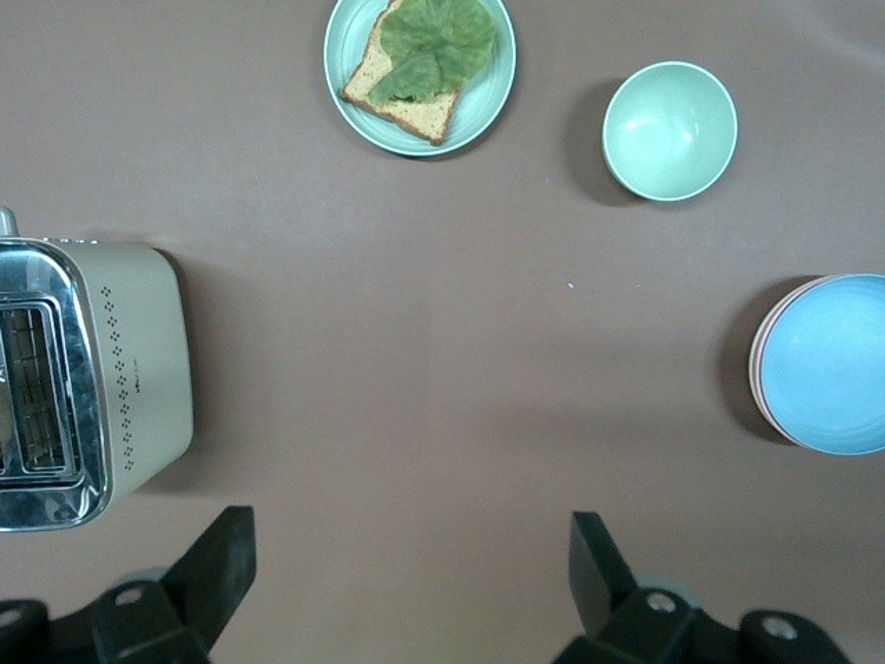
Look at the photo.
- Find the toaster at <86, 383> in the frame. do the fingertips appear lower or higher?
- lower
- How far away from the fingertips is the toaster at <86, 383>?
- 40.2 cm
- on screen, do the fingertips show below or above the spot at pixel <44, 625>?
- above
